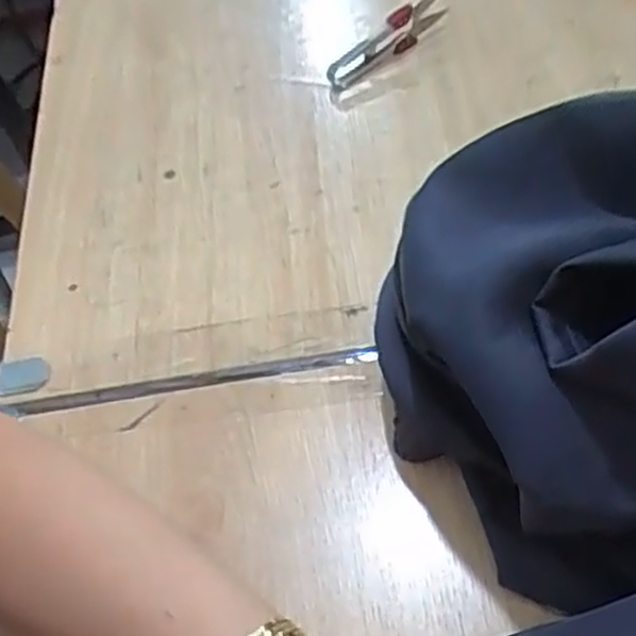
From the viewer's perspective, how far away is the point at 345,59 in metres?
0.554

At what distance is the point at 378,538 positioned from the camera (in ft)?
1.114

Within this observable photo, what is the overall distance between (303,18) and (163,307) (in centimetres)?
28.1

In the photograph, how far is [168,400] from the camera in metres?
0.408

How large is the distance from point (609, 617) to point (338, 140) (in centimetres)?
35.4

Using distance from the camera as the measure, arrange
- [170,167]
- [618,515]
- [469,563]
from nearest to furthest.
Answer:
1. [618,515]
2. [469,563]
3. [170,167]

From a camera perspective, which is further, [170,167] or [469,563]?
[170,167]

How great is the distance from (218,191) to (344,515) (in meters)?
0.234

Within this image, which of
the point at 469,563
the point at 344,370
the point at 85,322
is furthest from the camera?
the point at 85,322

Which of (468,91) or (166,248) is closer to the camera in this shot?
(166,248)

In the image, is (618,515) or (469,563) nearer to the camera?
(618,515)

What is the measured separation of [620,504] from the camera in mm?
269

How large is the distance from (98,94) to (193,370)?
291 mm

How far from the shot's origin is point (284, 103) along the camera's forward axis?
0.564 meters

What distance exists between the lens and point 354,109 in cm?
54.3

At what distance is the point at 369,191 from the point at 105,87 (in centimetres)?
24.8

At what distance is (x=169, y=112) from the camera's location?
1.834 ft

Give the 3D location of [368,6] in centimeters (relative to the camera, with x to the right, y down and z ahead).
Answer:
(4.0, -22.2, 60.8)

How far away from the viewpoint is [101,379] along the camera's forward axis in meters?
0.422

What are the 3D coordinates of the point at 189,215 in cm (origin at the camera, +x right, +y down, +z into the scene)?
(-7.5, -5.8, 49.0)

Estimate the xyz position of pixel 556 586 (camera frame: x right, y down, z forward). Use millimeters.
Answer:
(100, 112, 302)

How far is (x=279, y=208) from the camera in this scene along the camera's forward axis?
485 mm

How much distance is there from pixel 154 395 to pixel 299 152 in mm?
194
